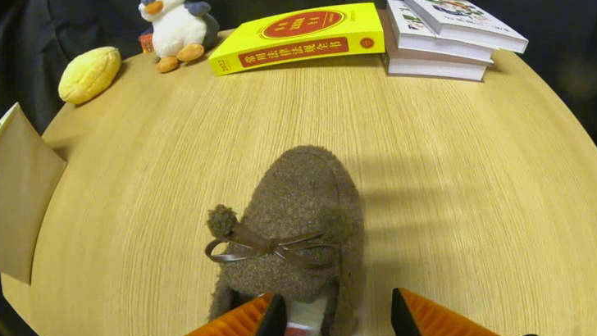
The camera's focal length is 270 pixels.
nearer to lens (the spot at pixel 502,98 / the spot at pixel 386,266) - The spot at pixel 386,266
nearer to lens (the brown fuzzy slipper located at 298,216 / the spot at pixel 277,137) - The brown fuzzy slipper located at 298,216
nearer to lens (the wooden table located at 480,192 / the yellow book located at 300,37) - The wooden table
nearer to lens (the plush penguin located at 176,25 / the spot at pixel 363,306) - The spot at pixel 363,306
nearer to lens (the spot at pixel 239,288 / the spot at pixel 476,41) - The spot at pixel 239,288
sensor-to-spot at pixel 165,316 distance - 18.9 cm
